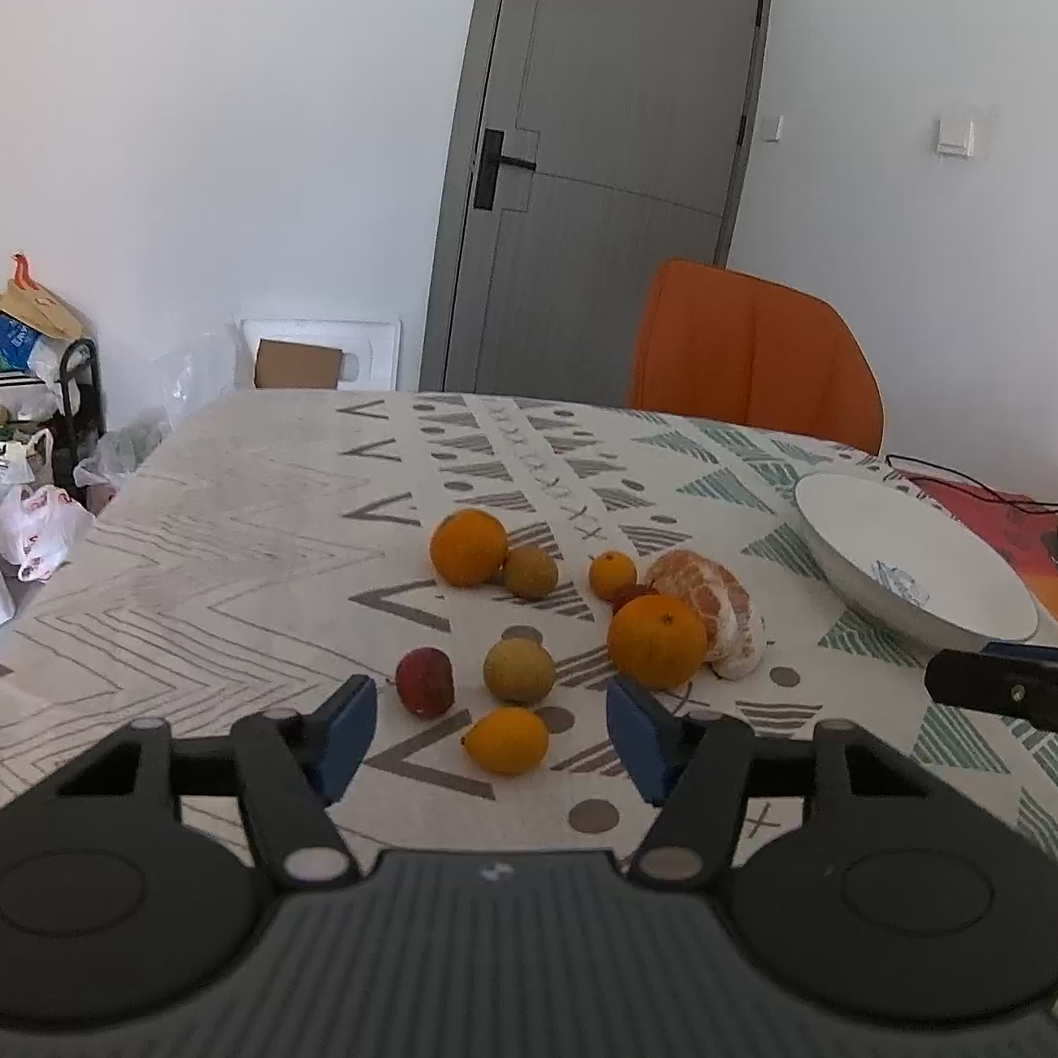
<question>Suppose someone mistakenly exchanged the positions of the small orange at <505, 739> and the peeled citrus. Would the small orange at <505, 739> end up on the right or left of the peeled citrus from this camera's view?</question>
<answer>right</answer>
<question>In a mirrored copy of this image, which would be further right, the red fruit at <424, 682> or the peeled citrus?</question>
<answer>the red fruit</answer>
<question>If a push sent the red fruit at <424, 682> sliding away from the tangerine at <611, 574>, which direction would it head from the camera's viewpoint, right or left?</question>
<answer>left</answer>
